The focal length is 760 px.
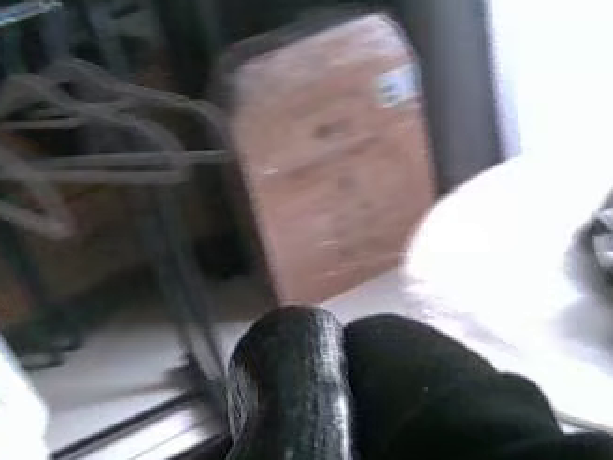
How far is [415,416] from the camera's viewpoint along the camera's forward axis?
0.078 metres

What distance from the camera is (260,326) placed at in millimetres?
98

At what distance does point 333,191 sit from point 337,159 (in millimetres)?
58

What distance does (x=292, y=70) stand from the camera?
1259mm

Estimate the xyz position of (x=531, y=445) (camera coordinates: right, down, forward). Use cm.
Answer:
(2.3, 2.2, 7.6)

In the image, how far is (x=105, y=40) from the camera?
84.4 centimetres

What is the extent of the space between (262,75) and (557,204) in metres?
0.585

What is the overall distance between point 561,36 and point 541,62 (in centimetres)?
6.2

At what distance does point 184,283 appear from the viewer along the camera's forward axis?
0.959 m

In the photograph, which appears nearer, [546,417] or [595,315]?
[546,417]

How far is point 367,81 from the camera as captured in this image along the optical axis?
1325 millimetres

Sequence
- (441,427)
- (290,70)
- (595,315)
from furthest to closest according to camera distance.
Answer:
(290,70) → (595,315) → (441,427)

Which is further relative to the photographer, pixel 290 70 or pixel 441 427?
pixel 290 70

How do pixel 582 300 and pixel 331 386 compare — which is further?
pixel 582 300

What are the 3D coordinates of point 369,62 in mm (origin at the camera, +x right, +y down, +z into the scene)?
(105, -284, 1316)

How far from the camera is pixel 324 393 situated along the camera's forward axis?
79mm

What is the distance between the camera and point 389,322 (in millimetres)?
102

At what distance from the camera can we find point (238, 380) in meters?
0.092

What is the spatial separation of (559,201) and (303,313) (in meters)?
0.777

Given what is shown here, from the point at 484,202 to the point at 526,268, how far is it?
0.149 meters

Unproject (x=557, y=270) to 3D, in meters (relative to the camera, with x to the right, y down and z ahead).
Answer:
(0.235, 0.039, 0.715)

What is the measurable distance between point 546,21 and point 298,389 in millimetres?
1284

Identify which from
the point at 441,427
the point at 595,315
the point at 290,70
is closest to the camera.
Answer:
the point at 441,427
